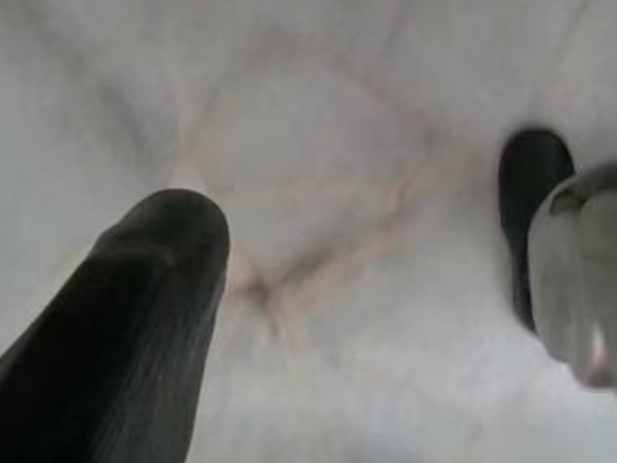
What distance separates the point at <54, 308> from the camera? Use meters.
0.073 meters
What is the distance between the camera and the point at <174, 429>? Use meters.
0.082 meters
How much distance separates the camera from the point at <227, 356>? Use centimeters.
61.0 centimeters
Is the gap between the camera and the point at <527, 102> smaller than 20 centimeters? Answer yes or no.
no
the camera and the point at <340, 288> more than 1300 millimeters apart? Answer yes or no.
no
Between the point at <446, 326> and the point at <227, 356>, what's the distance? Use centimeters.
19.6 centimeters
